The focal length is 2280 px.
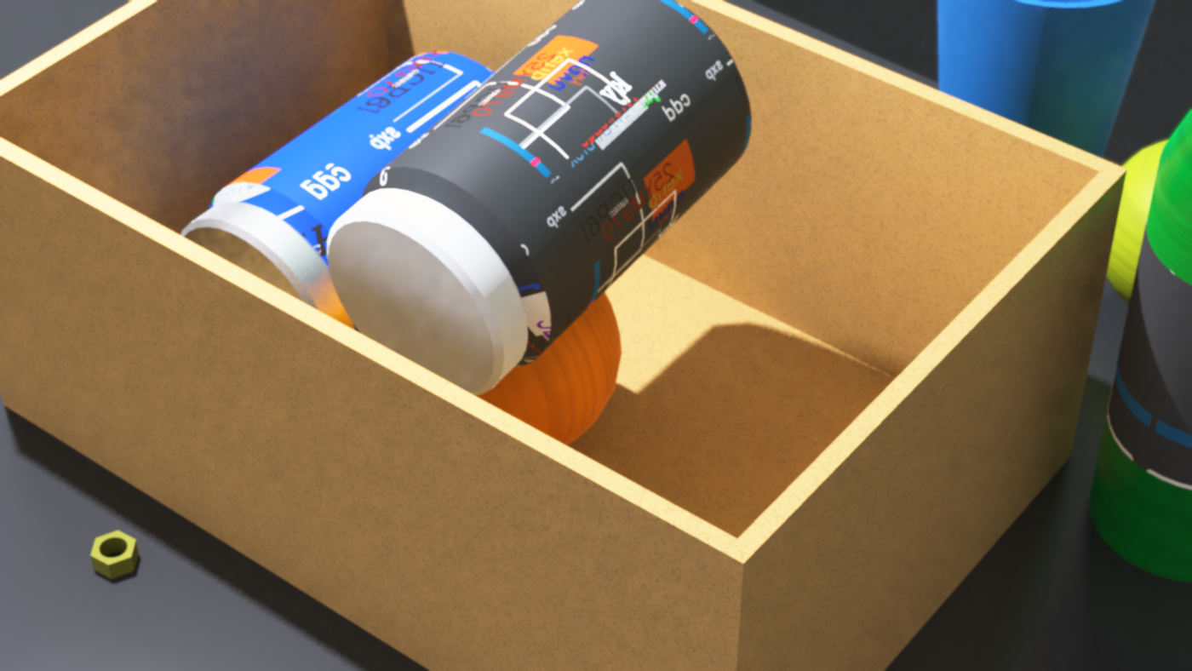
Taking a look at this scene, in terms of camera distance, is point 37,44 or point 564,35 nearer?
point 564,35

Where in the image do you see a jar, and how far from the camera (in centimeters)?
(541,189), 64.1 centimeters

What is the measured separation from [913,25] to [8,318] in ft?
6.286

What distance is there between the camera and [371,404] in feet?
2.057

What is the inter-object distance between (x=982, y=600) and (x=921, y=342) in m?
0.098

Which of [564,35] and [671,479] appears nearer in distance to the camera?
[564,35]

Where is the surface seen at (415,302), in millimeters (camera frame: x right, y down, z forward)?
(-51, -9, 646)

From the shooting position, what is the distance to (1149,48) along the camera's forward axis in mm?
2509

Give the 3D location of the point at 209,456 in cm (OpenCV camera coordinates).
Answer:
(-11.9, 3.7, 70.3)

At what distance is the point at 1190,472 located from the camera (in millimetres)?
685

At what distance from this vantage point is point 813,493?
57.8cm

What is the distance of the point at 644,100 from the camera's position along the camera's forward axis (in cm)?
66.9

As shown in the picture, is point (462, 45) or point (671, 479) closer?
point (671, 479)

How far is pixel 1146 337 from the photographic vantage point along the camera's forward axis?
26.44 inches

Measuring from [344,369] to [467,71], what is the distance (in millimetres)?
189

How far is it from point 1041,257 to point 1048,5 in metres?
0.150

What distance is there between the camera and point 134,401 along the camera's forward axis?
2.343 feet

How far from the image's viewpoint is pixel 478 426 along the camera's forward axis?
23.60 inches
